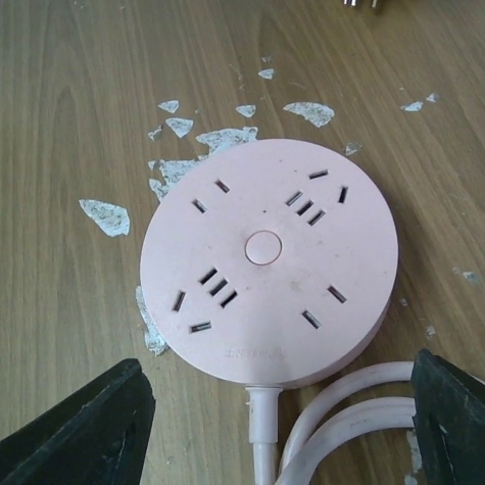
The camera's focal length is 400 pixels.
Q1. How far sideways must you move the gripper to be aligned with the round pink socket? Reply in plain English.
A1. 0.5 cm to the left, approximately.

